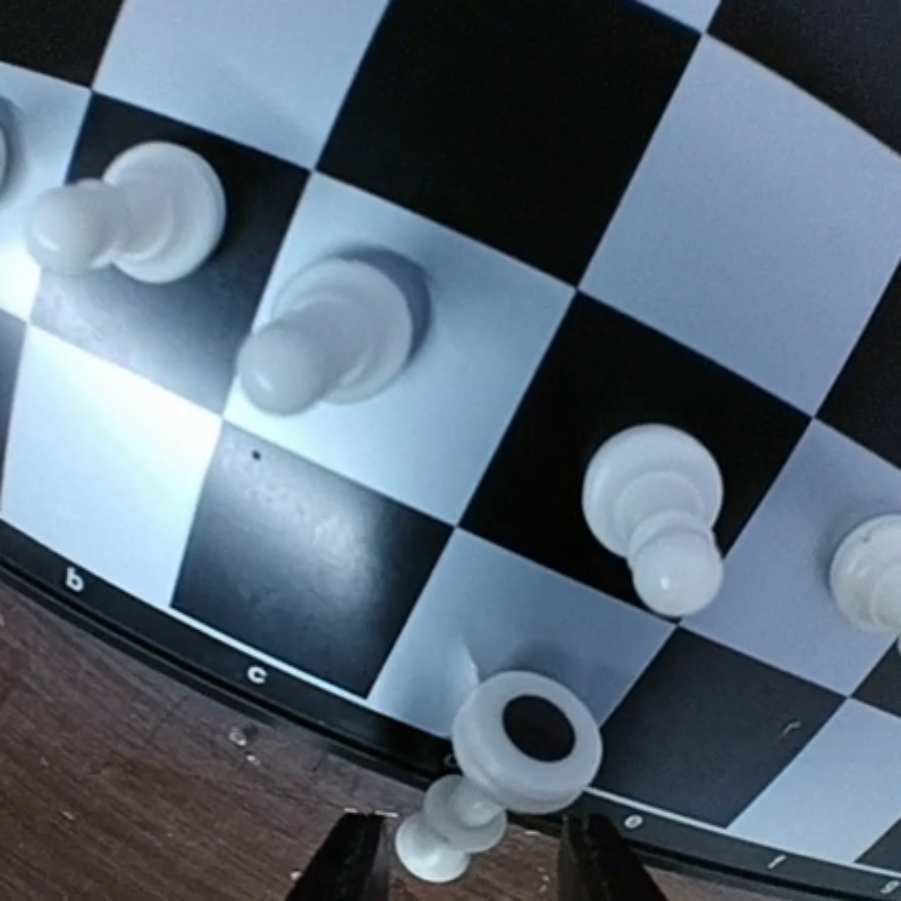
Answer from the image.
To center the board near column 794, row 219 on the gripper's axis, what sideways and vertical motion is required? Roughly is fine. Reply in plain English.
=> Just 34 mm to the right and 84 mm up.
